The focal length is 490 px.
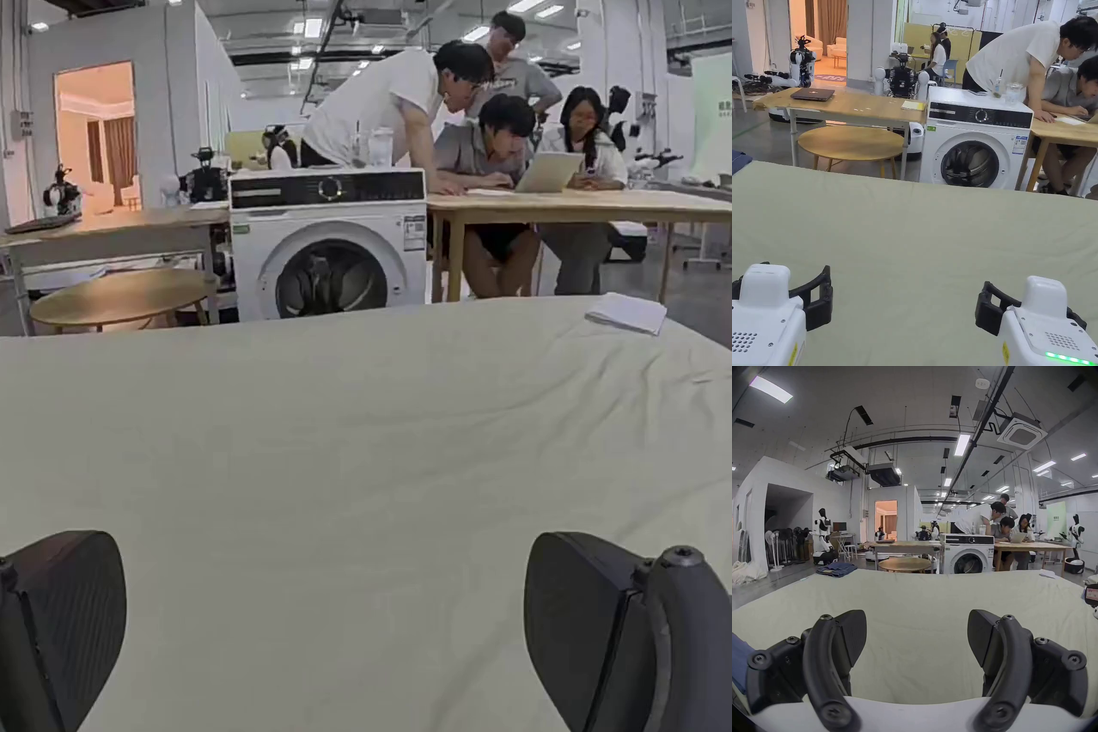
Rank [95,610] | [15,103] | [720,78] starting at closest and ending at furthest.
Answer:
[95,610]
[720,78]
[15,103]

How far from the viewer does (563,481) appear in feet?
1.55

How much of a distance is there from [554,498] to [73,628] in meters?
0.44

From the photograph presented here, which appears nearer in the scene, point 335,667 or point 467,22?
point 335,667

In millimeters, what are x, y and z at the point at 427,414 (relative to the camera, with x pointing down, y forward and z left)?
(60, 611, -78)

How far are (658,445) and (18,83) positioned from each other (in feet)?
22.88

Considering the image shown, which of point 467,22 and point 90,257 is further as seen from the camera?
point 467,22

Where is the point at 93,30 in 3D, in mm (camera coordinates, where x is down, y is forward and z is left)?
(-4169, 4481, 3386)

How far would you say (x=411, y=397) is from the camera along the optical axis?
0.65m

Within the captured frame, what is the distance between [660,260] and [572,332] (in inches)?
157.86

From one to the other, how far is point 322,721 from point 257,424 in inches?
14.86

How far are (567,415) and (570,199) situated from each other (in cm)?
130.1

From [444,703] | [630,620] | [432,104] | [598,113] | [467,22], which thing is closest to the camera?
[630,620]

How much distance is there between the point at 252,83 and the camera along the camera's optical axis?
7.22 metres

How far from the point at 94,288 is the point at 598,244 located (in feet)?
7.57

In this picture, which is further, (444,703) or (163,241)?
(163,241)

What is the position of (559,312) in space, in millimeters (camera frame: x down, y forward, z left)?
(-105, 972, -406)

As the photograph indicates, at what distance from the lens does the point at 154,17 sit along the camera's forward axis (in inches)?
181.84

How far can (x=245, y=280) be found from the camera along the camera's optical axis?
139.9 centimetres

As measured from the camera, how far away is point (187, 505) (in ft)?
1.45

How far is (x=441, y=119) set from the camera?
6.831 feet

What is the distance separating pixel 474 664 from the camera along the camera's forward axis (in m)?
0.29

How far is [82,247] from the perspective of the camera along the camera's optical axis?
134.1cm
